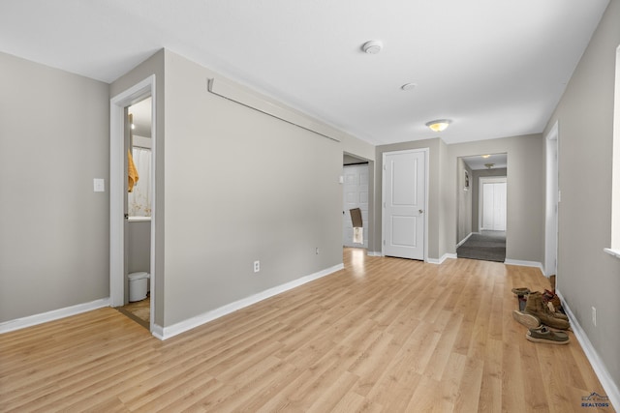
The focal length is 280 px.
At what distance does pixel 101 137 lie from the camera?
9.54 ft

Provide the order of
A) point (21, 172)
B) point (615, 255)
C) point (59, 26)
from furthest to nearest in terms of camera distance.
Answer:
point (21, 172), point (59, 26), point (615, 255)

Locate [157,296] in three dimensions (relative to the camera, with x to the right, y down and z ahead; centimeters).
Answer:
(-129, 76, 236)

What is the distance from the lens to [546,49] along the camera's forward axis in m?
2.30

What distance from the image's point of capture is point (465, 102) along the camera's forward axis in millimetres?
3484

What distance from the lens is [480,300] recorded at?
326 centimetres

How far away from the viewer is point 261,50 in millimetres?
2369

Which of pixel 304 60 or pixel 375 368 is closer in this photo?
pixel 375 368

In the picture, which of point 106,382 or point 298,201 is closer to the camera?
point 106,382

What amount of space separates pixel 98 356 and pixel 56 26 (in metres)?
2.40

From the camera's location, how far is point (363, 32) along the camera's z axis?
2104mm

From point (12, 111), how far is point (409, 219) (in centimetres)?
565

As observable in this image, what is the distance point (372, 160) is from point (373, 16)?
410 centimetres

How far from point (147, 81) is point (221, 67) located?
0.65 meters

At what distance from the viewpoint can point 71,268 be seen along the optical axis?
272cm

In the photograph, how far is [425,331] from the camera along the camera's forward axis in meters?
2.45

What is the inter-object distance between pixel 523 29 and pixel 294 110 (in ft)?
8.00

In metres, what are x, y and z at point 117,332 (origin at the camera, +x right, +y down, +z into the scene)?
(-1.64, 1.08, 2.39)

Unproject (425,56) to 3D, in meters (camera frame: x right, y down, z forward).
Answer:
(1.01, -1.31, 2.44)

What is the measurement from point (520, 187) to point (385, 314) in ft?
13.6

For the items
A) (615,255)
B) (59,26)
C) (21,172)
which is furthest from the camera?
(21,172)

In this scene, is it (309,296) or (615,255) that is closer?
(615,255)

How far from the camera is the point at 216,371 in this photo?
1843 mm
